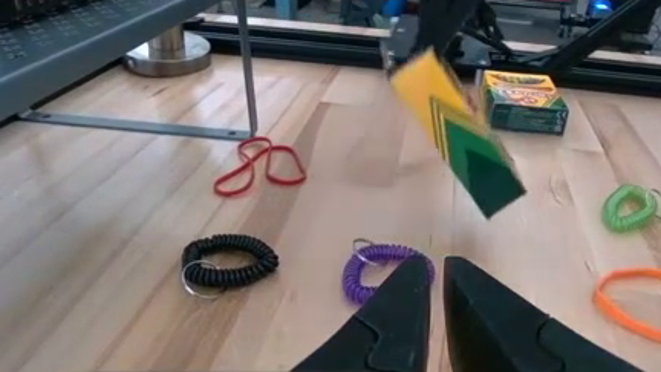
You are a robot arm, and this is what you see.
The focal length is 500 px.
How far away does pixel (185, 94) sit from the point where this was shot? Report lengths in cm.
That's 53.3 cm.
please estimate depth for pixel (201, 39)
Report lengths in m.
About 0.622 m.
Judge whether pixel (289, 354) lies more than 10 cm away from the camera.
yes
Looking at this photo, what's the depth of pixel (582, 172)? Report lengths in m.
It's roughly 0.397 m from the lens.
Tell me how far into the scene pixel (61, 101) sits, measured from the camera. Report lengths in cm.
51.1 cm from the camera.
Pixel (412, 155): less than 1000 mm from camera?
yes
